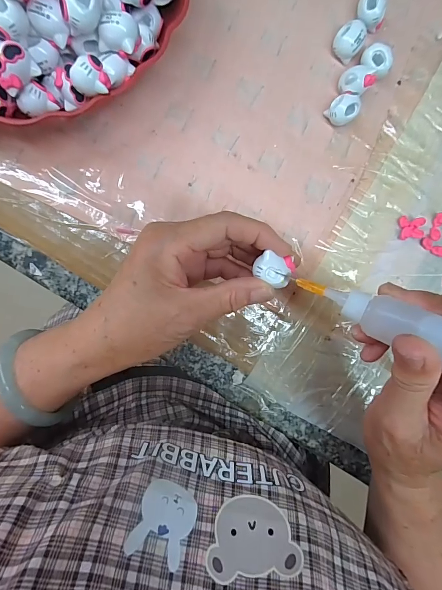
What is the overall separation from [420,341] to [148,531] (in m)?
0.17

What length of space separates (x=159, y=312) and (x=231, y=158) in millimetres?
152

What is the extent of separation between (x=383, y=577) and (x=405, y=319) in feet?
0.51

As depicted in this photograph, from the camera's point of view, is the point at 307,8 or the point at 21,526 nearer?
the point at 21,526

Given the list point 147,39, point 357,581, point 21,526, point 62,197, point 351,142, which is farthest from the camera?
point 351,142

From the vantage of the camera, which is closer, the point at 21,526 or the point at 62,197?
the point at 21,526

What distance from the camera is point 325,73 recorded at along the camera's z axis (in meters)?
0.28

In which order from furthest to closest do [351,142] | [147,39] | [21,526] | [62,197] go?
1. [351,142]
2. [62,197]
3. [147,39]
4. [21,526]

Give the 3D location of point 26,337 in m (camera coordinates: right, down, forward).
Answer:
(-0.130, 0.028, 0.223)

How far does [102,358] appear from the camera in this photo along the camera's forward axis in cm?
19.6

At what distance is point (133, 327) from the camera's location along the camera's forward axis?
186 mm

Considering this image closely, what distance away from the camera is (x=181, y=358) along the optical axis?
279 millimetres

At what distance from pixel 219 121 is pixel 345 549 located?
0.31 m

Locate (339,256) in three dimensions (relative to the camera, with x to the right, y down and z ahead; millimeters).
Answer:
(101, -33, 282)

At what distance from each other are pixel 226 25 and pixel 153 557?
0.36 m

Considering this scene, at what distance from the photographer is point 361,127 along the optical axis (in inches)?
11.15

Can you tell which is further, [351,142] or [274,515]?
[351,142]

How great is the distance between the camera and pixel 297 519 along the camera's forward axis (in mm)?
198

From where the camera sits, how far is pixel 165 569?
0.550ft

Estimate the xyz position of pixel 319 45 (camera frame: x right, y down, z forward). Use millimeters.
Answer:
(82, -207, 275)

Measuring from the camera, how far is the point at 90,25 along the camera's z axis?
201mm

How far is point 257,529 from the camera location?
7.53 inches

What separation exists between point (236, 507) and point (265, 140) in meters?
0.26
